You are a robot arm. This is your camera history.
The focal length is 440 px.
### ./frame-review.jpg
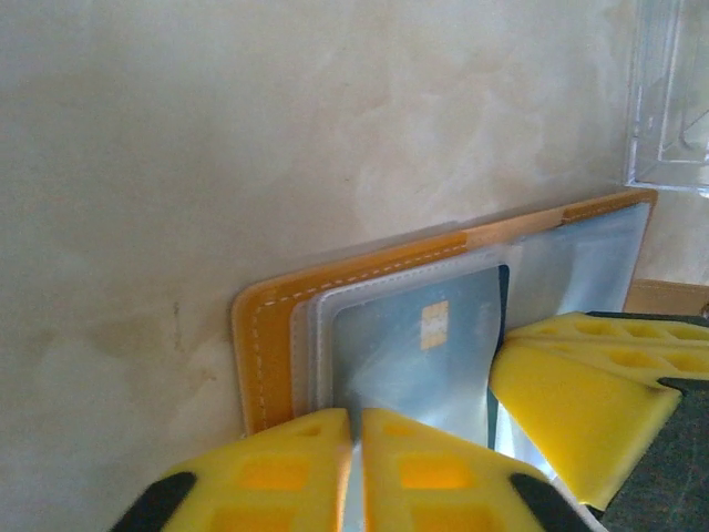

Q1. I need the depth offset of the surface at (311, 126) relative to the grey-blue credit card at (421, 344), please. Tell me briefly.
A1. Just about -1 inch.

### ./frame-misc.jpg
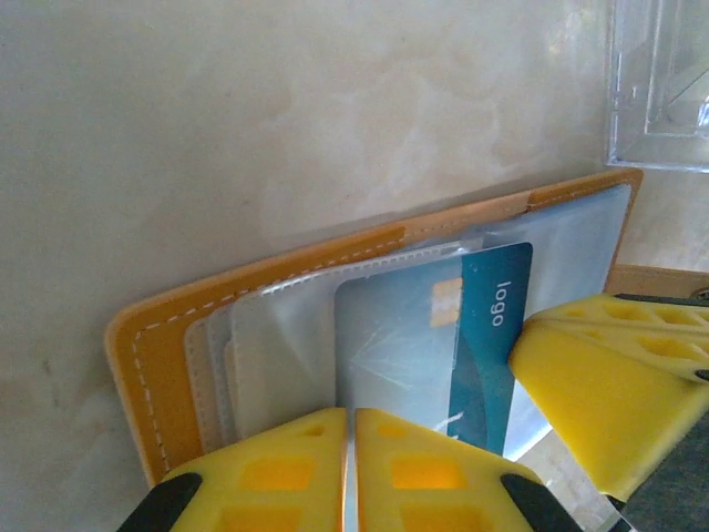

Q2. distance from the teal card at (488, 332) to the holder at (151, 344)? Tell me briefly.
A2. Estimated: 3 inches.

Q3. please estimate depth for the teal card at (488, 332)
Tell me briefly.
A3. I'd say 4 inches.

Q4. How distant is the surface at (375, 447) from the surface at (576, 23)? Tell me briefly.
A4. It comes to 4 inches.

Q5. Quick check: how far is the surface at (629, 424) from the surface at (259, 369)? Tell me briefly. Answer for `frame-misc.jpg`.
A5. Around 3 inches.

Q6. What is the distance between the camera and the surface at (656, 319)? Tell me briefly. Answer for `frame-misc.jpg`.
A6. About 4 inches.

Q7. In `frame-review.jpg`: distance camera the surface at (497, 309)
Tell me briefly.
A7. Its depth is about 4 inches.

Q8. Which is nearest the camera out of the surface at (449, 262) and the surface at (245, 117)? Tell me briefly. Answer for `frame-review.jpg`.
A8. The surface at (245, 117) is the nearer one.

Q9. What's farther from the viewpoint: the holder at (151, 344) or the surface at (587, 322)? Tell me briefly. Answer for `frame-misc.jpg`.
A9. The farther one is the surface at (587, 322).

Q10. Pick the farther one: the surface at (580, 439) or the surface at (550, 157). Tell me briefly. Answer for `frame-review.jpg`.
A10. The more distant is the surface at (550, 157).

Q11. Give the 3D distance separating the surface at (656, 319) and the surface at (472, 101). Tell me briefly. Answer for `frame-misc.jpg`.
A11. 3 inches or so.

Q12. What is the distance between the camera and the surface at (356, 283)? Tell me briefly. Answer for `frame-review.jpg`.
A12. 3 inches or so.

